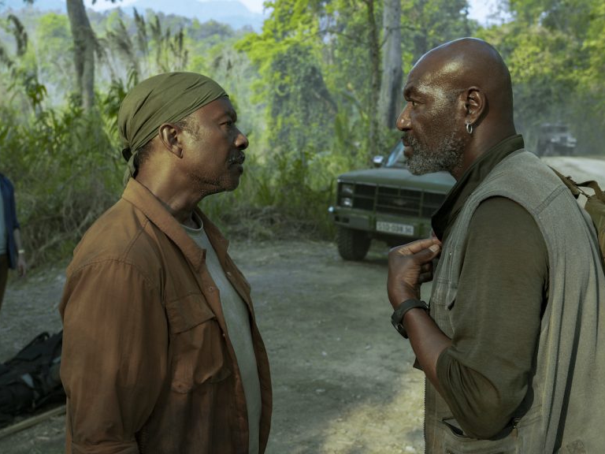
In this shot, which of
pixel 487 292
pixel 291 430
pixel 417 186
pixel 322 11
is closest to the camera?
pixel 487 292

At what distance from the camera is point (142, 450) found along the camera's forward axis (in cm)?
173

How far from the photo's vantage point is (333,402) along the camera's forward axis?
5.02 m

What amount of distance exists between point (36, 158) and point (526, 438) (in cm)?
1042

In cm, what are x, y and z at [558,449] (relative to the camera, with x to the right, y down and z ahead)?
(59, 51, 153)

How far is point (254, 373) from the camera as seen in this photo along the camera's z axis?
207cm

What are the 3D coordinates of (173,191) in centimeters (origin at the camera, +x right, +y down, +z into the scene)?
(-38, -11, 199)

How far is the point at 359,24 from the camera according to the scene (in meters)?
30.0

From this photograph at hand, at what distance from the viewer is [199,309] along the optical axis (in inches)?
70.6

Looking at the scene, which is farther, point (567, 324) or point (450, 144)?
point (450, 144)

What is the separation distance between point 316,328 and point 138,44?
33.3ft

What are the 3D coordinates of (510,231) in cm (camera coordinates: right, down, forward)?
(45, 1, 146)

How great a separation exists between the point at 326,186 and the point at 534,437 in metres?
11.9

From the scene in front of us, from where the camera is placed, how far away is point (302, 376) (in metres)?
5.59

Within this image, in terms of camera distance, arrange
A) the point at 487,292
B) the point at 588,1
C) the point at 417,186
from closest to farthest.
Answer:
the point at 487,292 < the point at 417,186 < the point at 588,1

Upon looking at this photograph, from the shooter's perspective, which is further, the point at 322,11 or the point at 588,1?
the point at 588,1

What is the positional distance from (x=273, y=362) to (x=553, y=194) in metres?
4.65

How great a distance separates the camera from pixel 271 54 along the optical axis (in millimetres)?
32339

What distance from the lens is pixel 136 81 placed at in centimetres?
1175

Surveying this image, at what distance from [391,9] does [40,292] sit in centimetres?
1013

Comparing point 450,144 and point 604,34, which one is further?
point 604,34

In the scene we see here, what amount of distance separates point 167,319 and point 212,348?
0.15m

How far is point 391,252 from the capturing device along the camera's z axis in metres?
1.92
